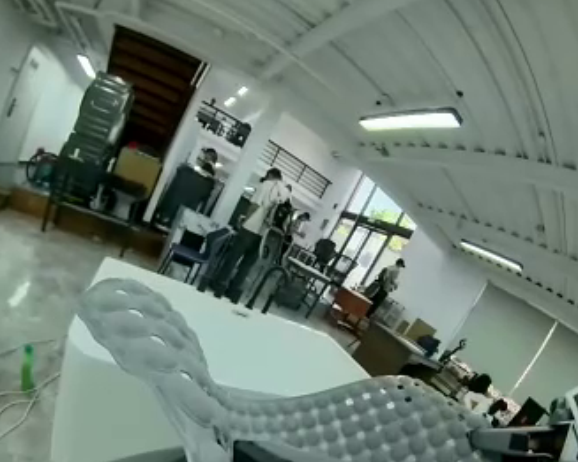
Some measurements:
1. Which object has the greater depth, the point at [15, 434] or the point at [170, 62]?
The point at [170, 62].
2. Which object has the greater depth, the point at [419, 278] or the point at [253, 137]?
The point at [419, 278].
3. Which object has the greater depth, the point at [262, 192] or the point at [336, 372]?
The point at [262, 192].
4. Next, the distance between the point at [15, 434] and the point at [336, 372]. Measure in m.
1.37 m.
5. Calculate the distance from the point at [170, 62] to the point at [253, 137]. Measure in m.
1.55 m.
